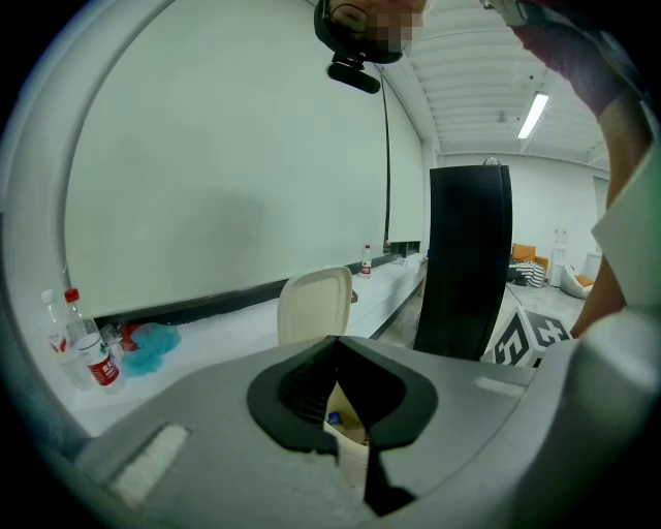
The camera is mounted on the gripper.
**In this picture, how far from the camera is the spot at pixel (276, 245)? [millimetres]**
570 millimeters

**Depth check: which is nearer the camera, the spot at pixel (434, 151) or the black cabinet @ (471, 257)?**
The black cabinet @ (471, 257)

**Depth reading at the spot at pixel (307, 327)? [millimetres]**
295 millimeters

